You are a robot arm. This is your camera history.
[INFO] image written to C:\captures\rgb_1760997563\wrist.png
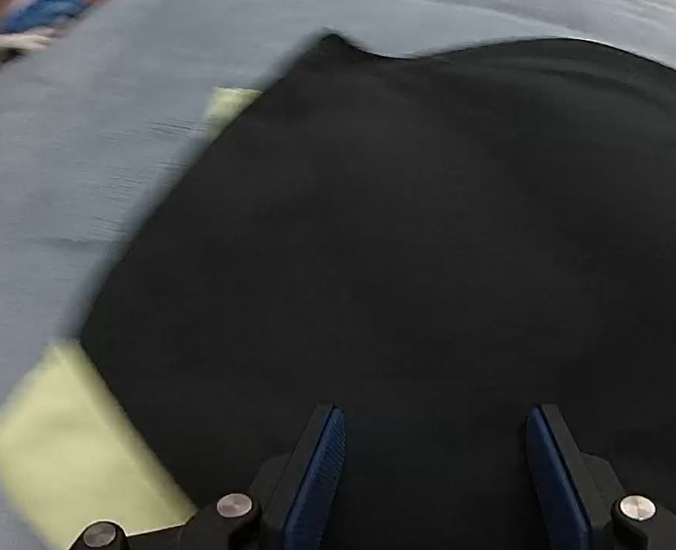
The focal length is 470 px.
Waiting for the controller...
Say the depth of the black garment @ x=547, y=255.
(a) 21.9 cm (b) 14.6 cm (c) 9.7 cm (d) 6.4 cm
b

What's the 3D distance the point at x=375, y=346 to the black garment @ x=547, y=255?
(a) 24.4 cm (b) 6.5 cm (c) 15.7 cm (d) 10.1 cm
b

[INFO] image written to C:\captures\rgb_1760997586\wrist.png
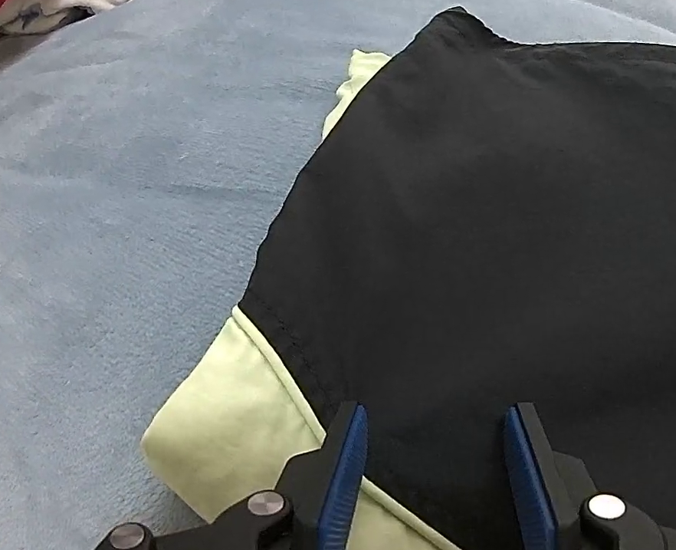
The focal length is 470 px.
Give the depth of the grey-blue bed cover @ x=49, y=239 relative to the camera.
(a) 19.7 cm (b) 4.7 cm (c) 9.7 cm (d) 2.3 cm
a

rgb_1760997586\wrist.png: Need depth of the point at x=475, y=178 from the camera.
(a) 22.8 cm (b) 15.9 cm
b

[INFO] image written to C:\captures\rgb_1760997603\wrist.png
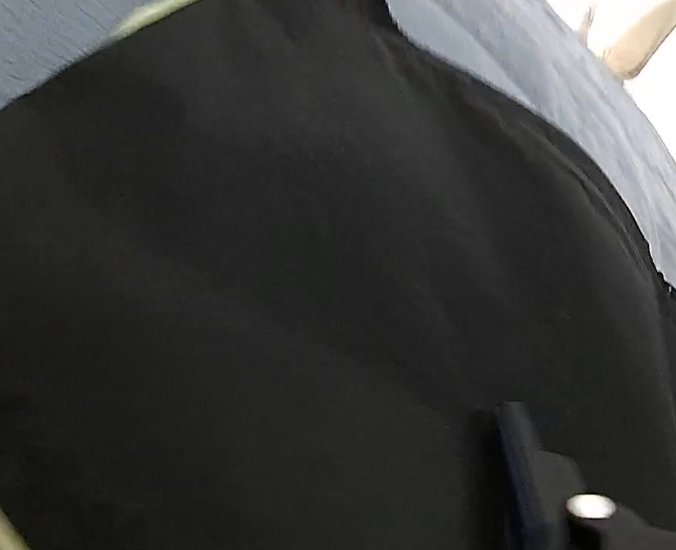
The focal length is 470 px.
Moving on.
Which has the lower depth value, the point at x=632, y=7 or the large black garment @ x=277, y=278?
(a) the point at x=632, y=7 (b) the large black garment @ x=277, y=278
b

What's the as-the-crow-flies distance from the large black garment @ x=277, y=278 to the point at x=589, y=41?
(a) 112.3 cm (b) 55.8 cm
a

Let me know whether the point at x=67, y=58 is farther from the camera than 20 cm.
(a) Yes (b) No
b

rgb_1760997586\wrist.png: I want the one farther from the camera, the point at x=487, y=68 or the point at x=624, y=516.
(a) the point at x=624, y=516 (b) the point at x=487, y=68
b

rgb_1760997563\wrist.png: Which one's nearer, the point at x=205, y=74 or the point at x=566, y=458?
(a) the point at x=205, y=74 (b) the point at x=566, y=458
b

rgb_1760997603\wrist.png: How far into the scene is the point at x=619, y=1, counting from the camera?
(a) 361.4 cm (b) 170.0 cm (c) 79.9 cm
c

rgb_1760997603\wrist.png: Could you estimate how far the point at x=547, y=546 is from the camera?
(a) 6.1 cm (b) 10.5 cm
a

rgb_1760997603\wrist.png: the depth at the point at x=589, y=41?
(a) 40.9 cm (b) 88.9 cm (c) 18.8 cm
b

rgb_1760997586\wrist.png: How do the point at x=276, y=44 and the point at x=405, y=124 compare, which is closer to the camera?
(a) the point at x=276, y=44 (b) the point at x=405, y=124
b

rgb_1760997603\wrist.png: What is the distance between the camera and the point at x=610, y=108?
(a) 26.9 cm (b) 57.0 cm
b

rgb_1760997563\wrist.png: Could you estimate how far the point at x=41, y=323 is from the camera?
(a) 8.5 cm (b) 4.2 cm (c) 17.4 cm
c

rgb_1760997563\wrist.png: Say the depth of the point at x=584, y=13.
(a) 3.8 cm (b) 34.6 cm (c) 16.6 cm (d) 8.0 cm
b

